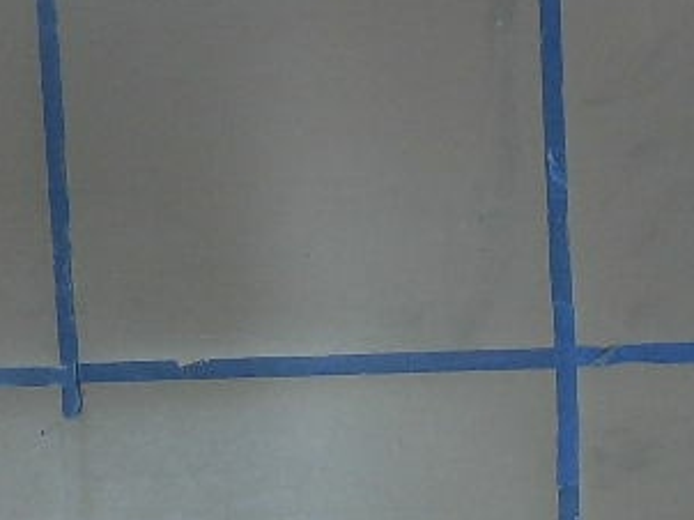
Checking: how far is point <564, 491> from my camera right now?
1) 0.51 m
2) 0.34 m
1) 0.51 m

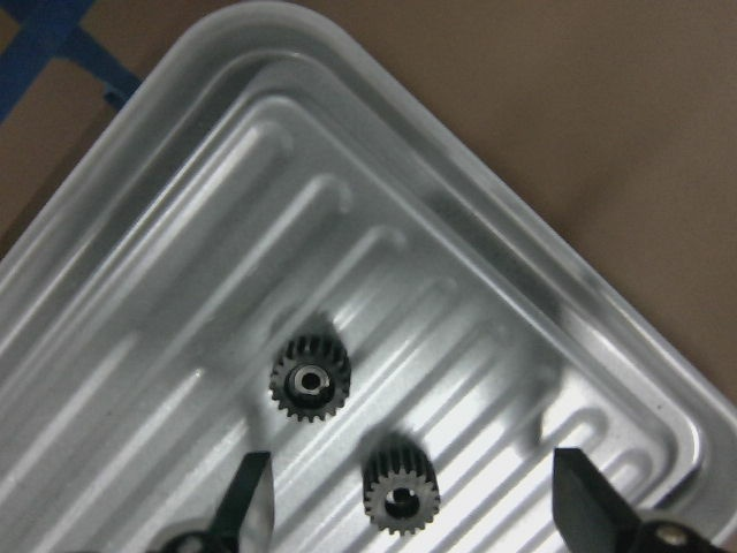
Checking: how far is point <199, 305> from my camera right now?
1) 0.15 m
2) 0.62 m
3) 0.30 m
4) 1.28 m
1) 0.15 m

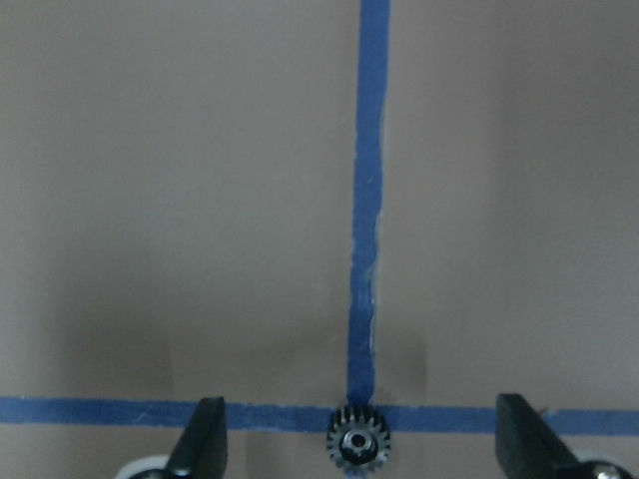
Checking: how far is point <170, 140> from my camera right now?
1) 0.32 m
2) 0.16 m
2) 0.16 m

